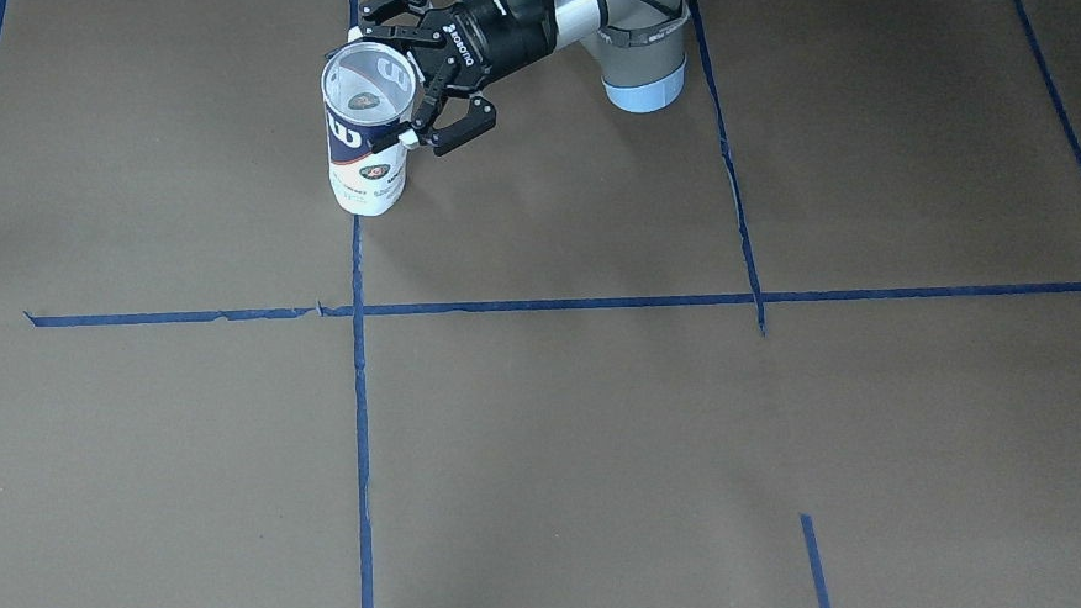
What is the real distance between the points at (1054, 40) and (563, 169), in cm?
63.1
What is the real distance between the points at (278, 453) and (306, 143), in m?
0.32
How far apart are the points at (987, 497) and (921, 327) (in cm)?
16.4
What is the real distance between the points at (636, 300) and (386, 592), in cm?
36.2
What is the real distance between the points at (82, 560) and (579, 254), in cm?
54.0
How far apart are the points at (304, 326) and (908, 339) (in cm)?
59.9
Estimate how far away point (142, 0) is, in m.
0.97
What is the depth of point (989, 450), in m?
0.81
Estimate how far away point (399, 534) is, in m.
0.75
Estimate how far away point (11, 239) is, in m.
0.85
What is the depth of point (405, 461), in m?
0.78
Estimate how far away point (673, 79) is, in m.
0.79
